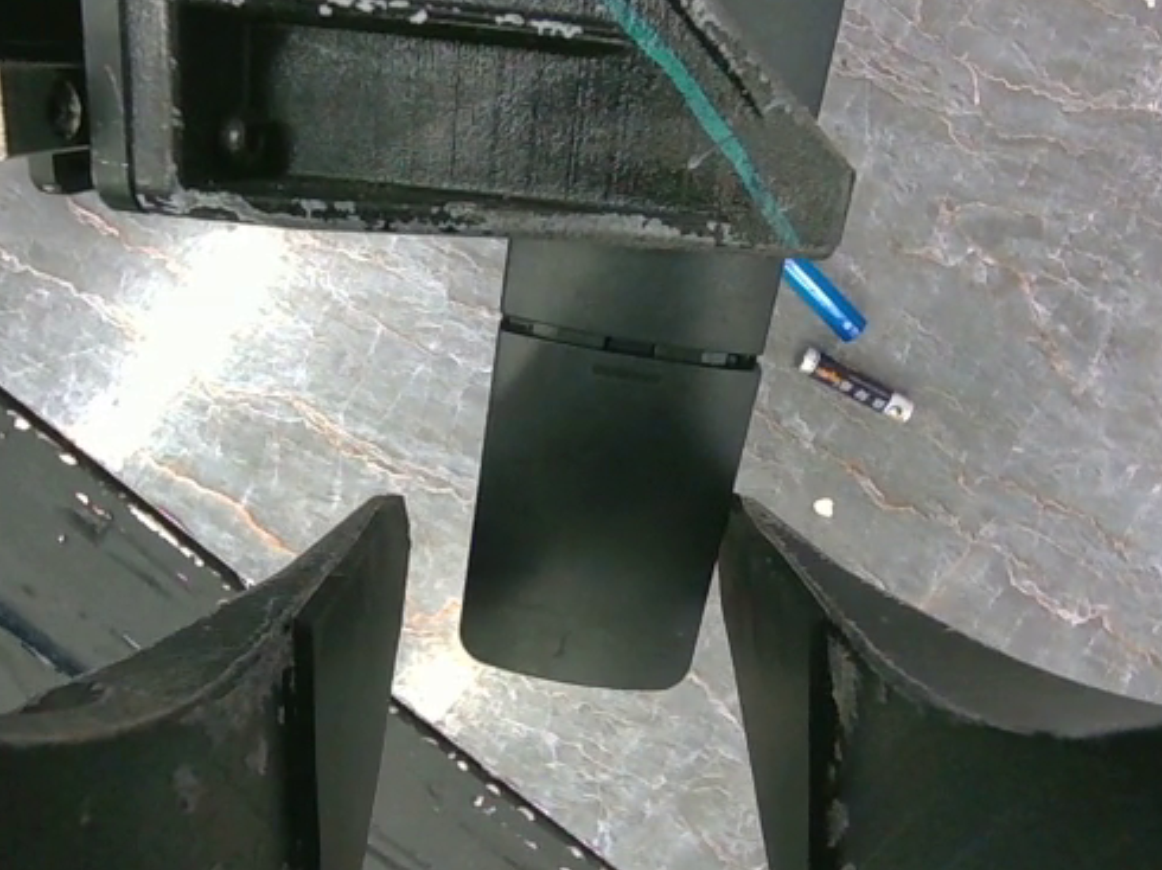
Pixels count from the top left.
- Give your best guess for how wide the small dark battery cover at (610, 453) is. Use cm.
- 3.6 centimeters.
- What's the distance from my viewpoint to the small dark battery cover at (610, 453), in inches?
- 5.2 inches.
